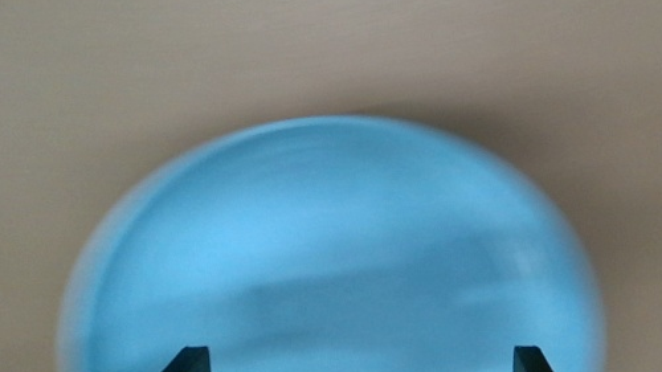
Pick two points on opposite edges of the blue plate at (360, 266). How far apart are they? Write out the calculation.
True size ≈ 22.3 cm
Edge pixels: (66, 295), (597, 295)
Size in the image = 597 - 66 = 531 px
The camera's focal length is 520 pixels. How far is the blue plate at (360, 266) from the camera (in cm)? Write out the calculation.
Depth = focal length · true size / size in the image = 520 · 22.3 / 531 = 21.8 cm
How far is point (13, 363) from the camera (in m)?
0.21
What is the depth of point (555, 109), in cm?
20.5
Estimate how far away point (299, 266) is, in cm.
20.7
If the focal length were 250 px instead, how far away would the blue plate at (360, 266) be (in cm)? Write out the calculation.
Depth = focal length · true size / size in the image = 250 · 22.3 / 531 = 10.5 cm
